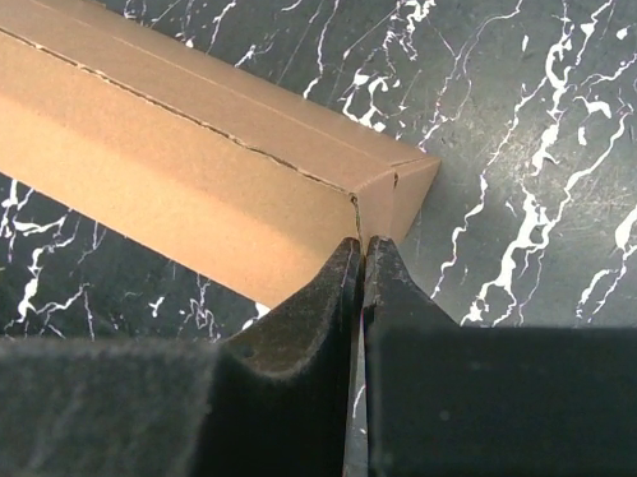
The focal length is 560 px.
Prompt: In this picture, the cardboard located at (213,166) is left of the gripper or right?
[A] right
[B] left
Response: B

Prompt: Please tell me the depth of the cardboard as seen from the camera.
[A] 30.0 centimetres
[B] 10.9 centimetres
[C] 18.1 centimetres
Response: C

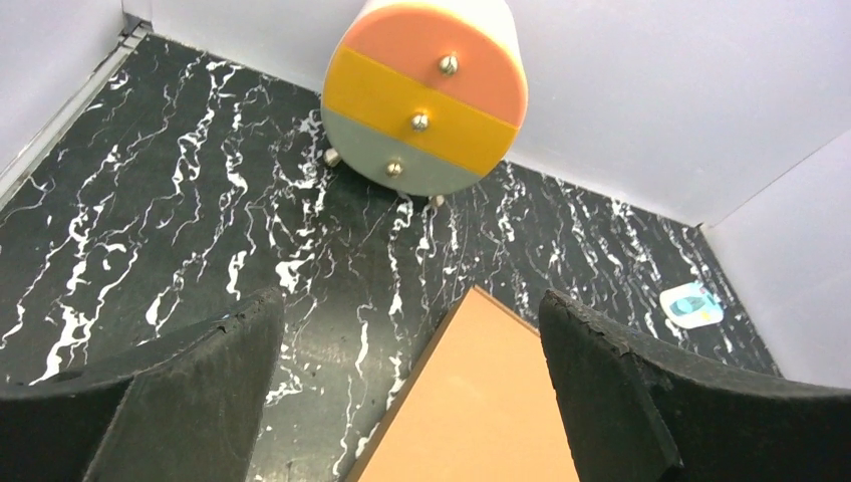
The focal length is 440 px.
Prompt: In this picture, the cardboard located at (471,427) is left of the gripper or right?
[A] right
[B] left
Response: A

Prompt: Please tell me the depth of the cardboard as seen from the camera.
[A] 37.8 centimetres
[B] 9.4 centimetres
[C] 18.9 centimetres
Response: A

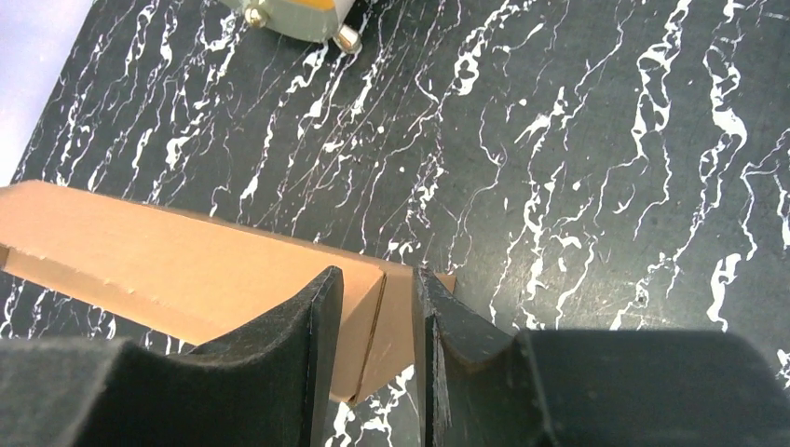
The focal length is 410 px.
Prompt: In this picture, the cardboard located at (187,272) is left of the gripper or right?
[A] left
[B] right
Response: A

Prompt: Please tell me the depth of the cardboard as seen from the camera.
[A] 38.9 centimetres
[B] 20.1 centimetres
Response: B

